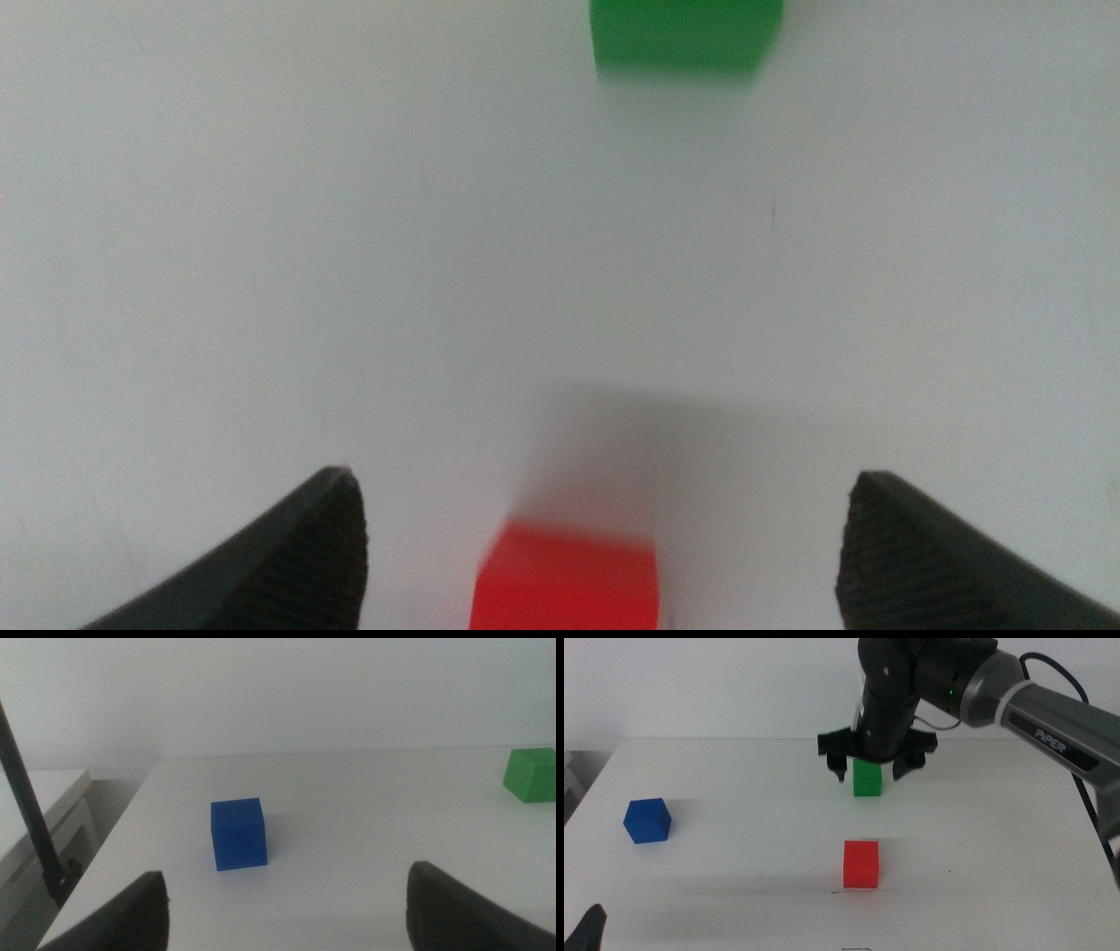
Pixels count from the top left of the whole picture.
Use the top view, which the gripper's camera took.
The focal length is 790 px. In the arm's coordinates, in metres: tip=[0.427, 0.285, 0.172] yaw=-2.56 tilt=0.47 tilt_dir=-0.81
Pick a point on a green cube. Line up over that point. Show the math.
Green cube: at (684, 35)
Where the gripper would land: (619, 468)
Gap right in the image ≈ 0.021 m
Gap up in the image ≈ 0.124 m
Image right, in the arm's axes = (cos(yaw), sin(yaw)) = (cos(-2.56), sin(-2.56)) = (-0.836, -0.549)
Image up, in the arm's axes = (-sin(yaw), cos(yaw)) = (0.549, -0.836)
Move = gap right × image right + gap up × image up = 0.021 × (-0.836, -0.549) + 0.124 × (0.549, -0.836) = (0.051, -0.115) m
Goal = tip + move = (0.427, 0.285) + (0.051, -0.115) = (0.478, 0.170) m
Length of the move = √(0.051² + (-0.115)²) = 0.126 m
Lined up to begin with (within 0.02 m)? 0.126 ≥ 0.02, so no
